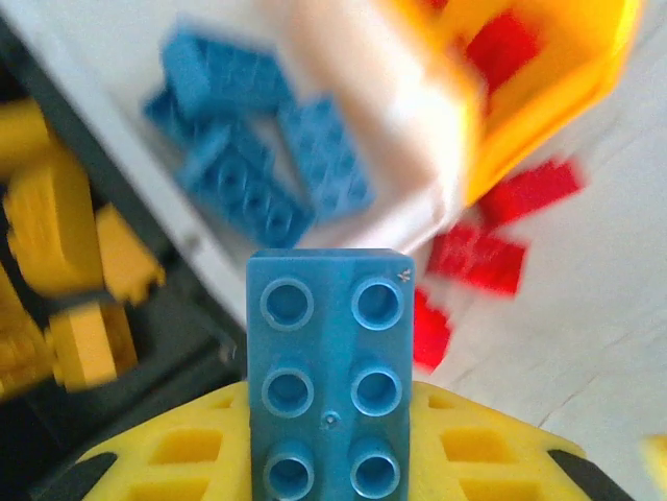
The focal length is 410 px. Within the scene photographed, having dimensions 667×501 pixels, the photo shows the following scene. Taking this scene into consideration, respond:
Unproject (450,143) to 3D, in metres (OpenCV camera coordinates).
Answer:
(0.052, -0.046, 0.173)

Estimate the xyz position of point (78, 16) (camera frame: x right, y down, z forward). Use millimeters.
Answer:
(-128, -121, 208)

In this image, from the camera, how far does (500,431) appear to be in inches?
2.65

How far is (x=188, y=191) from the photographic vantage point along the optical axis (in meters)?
0.17

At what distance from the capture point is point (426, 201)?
0.639 feet

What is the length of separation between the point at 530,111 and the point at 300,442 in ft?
0.64

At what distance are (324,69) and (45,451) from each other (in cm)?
23.8

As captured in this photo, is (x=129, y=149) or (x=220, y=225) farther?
(x=220, y=225)

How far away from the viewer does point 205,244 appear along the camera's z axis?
0.14 m

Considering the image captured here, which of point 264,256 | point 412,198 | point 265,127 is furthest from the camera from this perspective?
point 265,127

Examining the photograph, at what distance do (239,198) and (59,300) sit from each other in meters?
0.11

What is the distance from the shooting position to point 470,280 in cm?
21.8

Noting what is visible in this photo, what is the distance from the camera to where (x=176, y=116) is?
0.642 ft

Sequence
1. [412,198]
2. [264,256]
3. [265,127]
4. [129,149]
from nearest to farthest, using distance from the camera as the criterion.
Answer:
1. [264,256]
2. [129,149]
3. [412,198]
4. [265,127]

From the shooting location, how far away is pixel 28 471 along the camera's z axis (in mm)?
178

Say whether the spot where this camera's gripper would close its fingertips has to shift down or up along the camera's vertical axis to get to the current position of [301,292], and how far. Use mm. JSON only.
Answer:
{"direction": "up", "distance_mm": 28}

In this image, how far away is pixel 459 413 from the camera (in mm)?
74

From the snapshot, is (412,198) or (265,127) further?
(265,127)

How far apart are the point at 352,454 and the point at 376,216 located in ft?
0.56

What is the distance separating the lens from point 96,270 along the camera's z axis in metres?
0.20

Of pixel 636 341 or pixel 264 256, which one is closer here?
pixel 264 256

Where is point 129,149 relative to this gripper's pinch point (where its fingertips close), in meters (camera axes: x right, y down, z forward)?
(-0.071, -0.072, 0.052)

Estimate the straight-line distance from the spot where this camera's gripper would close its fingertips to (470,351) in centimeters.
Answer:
16.4

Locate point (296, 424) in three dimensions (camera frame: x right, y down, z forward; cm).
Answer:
(-0.6, 3.2, 7.6)

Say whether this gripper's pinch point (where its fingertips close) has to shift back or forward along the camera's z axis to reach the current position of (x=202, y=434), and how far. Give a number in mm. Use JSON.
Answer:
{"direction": "back", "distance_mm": 23}

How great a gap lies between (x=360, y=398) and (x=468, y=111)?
133 millimetres

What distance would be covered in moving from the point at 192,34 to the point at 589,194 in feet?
0.80
